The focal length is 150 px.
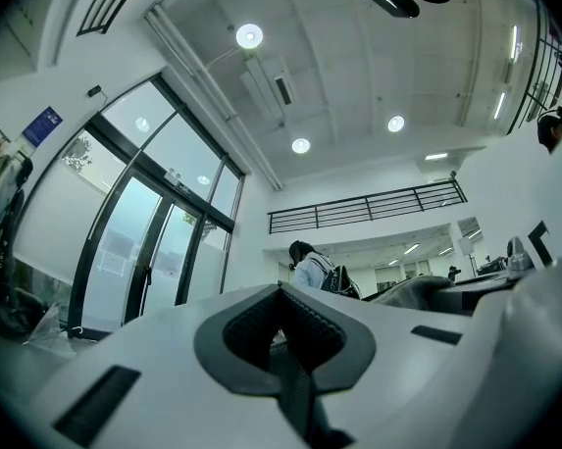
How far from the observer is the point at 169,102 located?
201.4 cm

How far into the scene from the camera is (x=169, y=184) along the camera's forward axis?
2120mm

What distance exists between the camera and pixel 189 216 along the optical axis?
255.8 centimetres

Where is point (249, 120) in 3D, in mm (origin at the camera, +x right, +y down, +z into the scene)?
(-1004, -3325, 4040)

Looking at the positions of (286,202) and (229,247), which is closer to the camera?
(229,247)

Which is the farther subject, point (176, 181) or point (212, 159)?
point (212, 159)

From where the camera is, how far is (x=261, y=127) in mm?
4339

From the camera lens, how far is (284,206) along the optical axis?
514.4 cm

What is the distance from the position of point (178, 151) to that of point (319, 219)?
4045 millimetres

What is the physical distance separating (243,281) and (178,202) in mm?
2343

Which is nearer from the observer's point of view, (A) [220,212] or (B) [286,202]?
(A) [220,212]

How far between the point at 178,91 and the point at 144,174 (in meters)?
2.085

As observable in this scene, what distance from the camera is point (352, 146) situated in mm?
4882

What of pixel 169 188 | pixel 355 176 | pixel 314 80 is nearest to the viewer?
pixel 169 188

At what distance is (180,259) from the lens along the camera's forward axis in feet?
7.574

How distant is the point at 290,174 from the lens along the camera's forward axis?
5571 mm

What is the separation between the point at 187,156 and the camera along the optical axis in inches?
101.93

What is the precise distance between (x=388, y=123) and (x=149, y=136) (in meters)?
5.773

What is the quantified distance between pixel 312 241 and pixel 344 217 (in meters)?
1.213

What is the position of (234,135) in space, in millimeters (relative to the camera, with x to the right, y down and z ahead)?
(-1273, -2432, 3578)

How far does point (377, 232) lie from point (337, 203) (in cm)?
147.2

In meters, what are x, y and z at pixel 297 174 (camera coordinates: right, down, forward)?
(0.648, -1.950, 5.512)

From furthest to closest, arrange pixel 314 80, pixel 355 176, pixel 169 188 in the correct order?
pixel 355 176
pixel 314 80
pixel 169 188
